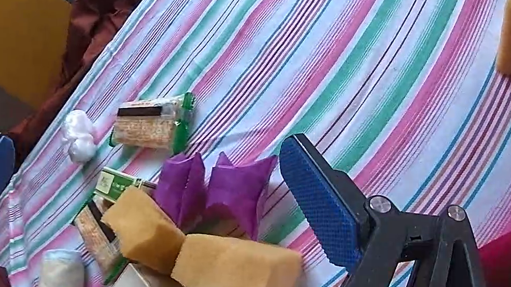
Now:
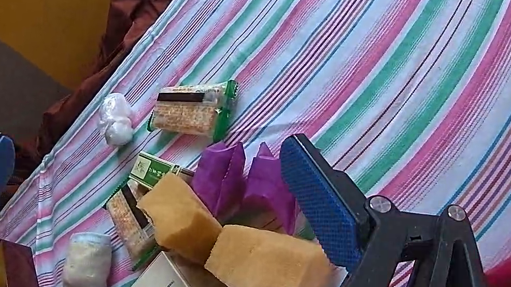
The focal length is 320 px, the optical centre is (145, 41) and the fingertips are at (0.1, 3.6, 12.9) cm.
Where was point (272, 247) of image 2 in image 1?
[237, 253]
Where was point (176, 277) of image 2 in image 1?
out of view
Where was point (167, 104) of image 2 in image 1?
[126, 119]
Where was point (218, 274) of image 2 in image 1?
[185, 283]
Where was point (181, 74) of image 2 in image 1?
[140, 88]
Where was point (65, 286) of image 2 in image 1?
out of view
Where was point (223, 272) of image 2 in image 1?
[189, 280]
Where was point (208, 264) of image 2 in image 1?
[174, 274]
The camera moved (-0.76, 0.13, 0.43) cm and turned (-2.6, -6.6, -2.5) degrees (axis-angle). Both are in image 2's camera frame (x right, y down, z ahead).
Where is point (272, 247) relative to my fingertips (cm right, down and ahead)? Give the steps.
In image 1: (237, 253)
Lens distortion: too large to triangulate
Estimated depth ≈ 12.5 cm
Right of the camera ≈ 6.3 cm
Down from the camera ≈ 10.2 cm
Offset = (right, down, depth) − fingertips = (6.3, 10.2, 12.5) − (0.1, 3.6, 12.9) = (6.2, 6.6, -0.4) cm
Between the fingers? no
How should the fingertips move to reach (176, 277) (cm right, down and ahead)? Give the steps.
In image 1: out of view, so can't triangulate
Estimated depth ≈ 16.0 cm
Right of the camera ≈ 1.9 cm
Down from the camera ≈ 14.9 cm
Offset = (right, down, depth) − fingertips = (1.9, 14.9, 16.0) − (0.1, 3.6, 12.9) = (1.8, 11.3, 3.1) cm
Between the fingers? no
